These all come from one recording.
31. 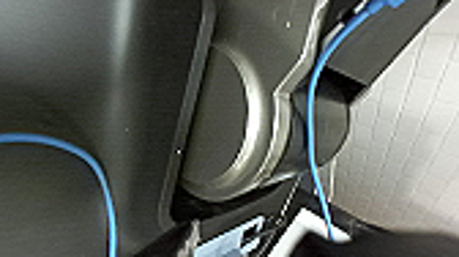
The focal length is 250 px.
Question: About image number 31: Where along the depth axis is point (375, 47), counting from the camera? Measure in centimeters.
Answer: 17.7

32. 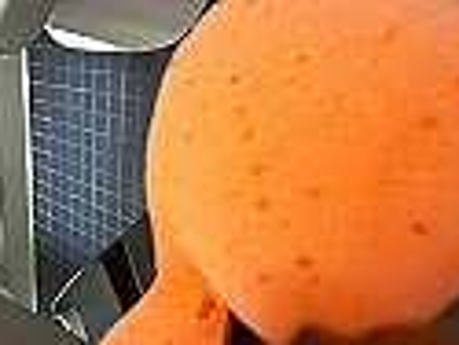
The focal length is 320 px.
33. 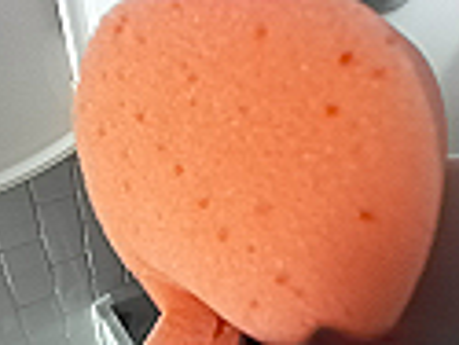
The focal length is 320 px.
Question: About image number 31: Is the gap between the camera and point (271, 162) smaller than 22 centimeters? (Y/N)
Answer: Y.

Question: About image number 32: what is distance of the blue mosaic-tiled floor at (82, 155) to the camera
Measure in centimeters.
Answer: 85.9

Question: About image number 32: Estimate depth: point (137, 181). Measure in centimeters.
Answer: 76.9

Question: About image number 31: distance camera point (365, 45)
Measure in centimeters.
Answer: 16.3

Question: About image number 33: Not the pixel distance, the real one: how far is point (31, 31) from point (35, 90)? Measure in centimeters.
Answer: 4.9

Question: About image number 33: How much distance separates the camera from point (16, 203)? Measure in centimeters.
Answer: 57.7

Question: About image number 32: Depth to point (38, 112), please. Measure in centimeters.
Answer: 92.8

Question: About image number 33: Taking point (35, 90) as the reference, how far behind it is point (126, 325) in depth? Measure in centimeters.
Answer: 53.3

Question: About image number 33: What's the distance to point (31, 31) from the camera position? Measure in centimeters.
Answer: 27.1

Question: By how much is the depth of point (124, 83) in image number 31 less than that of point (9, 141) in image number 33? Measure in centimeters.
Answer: 12.2

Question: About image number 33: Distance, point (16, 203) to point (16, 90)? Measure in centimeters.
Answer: 38.1

